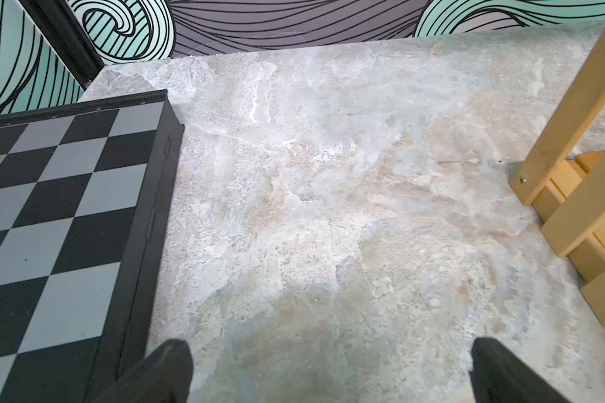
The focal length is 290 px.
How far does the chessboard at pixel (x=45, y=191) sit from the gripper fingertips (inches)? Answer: 8.4
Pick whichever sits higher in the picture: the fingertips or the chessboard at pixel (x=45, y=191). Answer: the chessboard at pixel (x=45, y=191)
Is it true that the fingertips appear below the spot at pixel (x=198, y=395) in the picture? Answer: no
